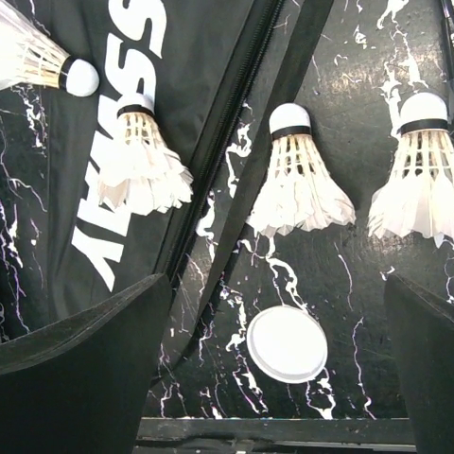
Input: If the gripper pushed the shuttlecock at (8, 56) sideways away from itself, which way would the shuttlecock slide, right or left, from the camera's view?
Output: left
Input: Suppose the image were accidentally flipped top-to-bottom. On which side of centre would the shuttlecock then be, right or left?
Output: left
